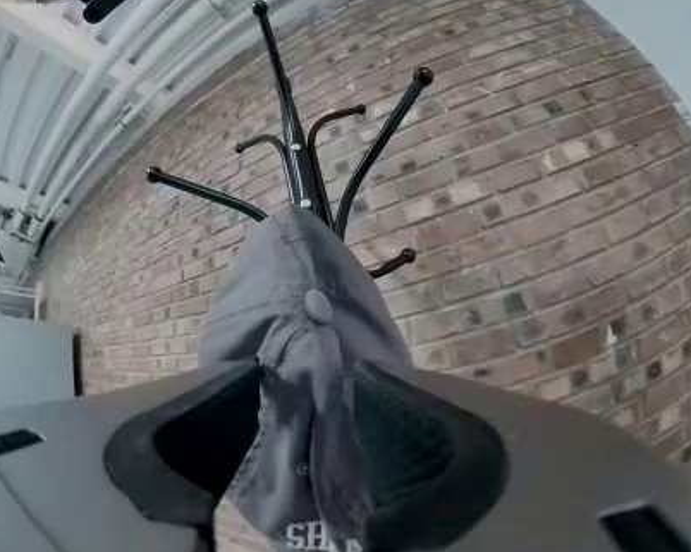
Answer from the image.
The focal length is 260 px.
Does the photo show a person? no
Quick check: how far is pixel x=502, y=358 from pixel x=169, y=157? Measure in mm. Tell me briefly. Pixel x=502, y=358 and pixel x=169, y=157 sit about 1348 mm from each other.
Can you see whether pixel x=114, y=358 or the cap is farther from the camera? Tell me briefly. Ranking pixel x=114, y=358 and the cap by depth, the farther comes out as pixel x=114, y=358.
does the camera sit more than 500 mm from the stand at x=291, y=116 no
